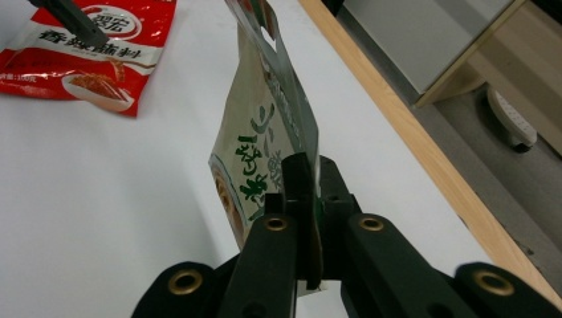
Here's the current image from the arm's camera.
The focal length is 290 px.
1. How far does the pale packet seen at 265,147 sit from point 505,172, in centimetres?
Straight line: 172.8 centimeters.
2. Give me the range from the camera to point 137,164. Use centimetres.
Looks like 29.8 centimeters.
3. Of the pale packet seen at 265,147 and the red packet seen at 93,54, which sits deeper in the scene?
The more distant is the red packet.
4. Tell me the distance from the viewpoint to point 512,40. Use centimetres.
The camera is 111.0 centimeters from point 512,40.
5. Between point 142,134 and point 541,19, which is nearer the lens?
The closer one is point 142,134.
6. What's the distance from my viewpoint to point 549,195, in centimetres?
Roughly 143.3 centimeters.
7. Camera-to-point 496,179 range, in centimetres?
Point 496,179 sits about 138.9 centimeters away.
8. need distance point 137,164 to the red packet seen at 93,54
Use centimetres.
About 15.5 centimeters.
